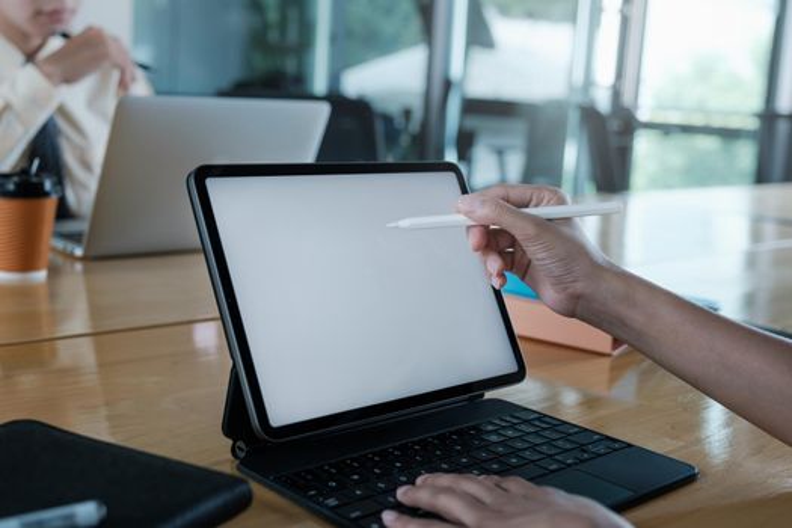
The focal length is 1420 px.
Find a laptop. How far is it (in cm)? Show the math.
Location: (171, 154)
Edges: (53, 239), (325, 103)
Apparent size = sqrt((325 - 53)^2 + (239 - 103)^2) = 304 px
Real size: about 33.5 cm
Depth = focal length * real size / apparent size = 1420 * 33.5 / 304 = 156.5 cm
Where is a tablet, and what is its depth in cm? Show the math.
Location: (349, 293)
Edges: (192, 199), (518, 380)
Apparent size = sqrt((518 - 192)^2 + (380 - 199)^2) = 373 px
Real size: about 25.9 cm
Depth = focal length * real size / apparent size = 1420 * 25.9 / 373 = 98.6 cm
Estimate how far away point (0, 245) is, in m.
1.419
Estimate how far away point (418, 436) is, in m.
0.972
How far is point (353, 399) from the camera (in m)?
0.966
